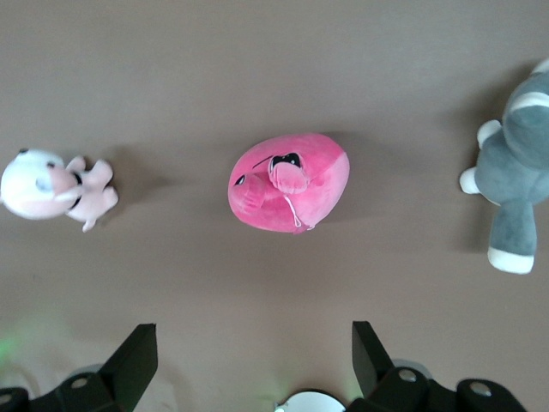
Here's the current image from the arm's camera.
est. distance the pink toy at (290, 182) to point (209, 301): 43 cm.
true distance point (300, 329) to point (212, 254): 24 cm.
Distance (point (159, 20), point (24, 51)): 29 cm.
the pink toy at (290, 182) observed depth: 38 cm.
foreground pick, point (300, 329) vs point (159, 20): Point (159, 20).
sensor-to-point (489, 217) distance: 53 cm.
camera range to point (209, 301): 71 cm.
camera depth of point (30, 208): 52 cm.
